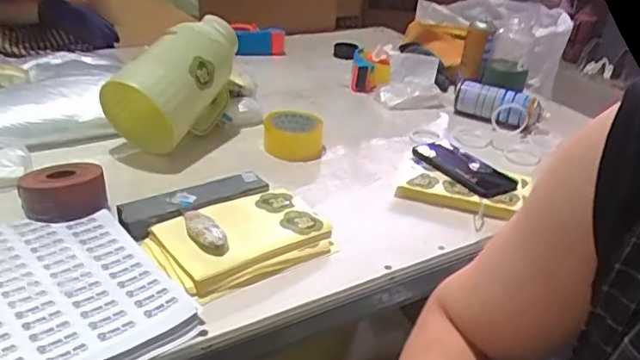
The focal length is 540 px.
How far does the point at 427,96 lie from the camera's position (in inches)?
45.53

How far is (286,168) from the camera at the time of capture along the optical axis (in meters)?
0.942

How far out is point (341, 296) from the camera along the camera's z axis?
634 mm

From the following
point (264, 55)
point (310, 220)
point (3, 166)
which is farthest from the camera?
point (264, 55)

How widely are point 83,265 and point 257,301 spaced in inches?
7.86

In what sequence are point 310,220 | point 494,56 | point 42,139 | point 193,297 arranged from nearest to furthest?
1. point 193,297
2. point 310,220
3. point 42,139
4. point 494,56

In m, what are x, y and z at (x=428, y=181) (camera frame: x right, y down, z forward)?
(0.167, 0.002, 0.829)

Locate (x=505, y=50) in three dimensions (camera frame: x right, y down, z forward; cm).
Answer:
(38.6, -27.0, 112.7)

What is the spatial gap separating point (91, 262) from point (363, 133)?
22.73 inches

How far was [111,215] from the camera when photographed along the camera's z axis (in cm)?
70.6

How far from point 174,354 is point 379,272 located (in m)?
0.257

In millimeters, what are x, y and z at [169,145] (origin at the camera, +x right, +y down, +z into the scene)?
(-247, -56, 890)

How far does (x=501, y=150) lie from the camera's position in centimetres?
100.0

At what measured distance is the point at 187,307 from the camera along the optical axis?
561 mm

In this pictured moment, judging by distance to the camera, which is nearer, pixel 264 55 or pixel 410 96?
pixel 410 96

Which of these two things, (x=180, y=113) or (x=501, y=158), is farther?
(x=501, y=158)

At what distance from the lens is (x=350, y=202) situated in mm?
798

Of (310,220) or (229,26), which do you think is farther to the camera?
(229,26)

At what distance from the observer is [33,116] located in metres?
0.891

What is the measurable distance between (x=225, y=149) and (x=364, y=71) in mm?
398

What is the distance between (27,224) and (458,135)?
2.392 feet

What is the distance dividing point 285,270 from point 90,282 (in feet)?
0.704

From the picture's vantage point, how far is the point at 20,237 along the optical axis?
646 mm
